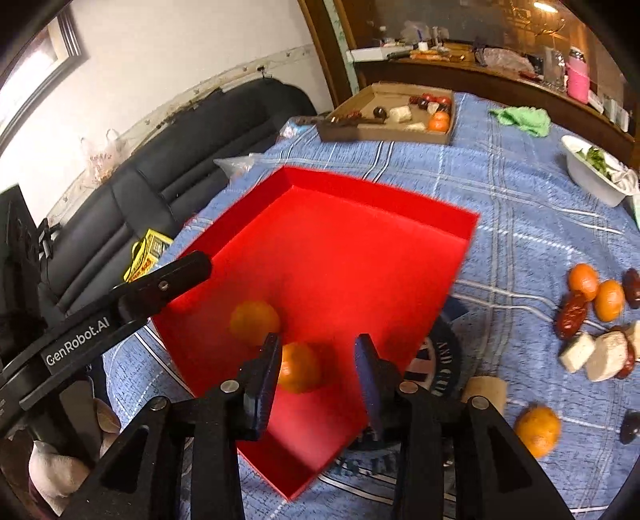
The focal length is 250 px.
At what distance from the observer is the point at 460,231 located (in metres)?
0.19

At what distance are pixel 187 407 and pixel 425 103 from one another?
57.5cm

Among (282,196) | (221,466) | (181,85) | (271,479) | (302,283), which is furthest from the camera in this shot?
(181,85)

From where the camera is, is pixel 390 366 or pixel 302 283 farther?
pixel 302 283

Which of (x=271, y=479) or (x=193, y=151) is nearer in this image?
(x=271, y=479)

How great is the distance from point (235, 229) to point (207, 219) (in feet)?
0.22

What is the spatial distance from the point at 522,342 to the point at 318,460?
16.1 cm

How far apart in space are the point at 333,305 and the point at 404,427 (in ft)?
0.42

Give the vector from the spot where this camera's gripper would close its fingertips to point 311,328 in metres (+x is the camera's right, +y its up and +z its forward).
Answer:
(-0.005, -0.003, 0.052)

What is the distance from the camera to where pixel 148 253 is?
0.76 m

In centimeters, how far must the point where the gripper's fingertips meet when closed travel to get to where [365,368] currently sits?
4.0

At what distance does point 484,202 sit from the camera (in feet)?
0.69

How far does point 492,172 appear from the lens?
0.767 ft

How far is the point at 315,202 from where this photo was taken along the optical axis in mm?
274

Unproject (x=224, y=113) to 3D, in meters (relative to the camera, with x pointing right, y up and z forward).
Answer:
(-0.420, 0.746, 0.888)

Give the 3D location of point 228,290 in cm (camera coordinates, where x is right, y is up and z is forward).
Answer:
(-8.5, -1.4, 22.8)

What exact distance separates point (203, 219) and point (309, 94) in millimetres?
1398

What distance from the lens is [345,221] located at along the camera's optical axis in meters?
0.24

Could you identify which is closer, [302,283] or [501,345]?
[501,345]

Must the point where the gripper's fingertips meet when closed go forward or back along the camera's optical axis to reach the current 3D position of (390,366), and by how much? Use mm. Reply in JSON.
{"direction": "back", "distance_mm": 38}

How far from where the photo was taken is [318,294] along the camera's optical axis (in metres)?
0.20

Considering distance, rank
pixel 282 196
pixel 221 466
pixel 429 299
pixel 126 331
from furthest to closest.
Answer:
pixel 282 196 → pixel 429 299 → pixel 126 331 → pixel 221 466

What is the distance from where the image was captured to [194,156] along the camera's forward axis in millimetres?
887

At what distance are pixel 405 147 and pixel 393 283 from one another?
219mm

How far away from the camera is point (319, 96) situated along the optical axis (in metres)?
1.26

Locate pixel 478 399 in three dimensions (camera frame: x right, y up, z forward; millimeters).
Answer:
(56, -43, 64)

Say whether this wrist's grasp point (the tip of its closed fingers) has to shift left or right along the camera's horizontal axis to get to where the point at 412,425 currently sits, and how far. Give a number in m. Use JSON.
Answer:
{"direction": "right", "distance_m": 0.027}
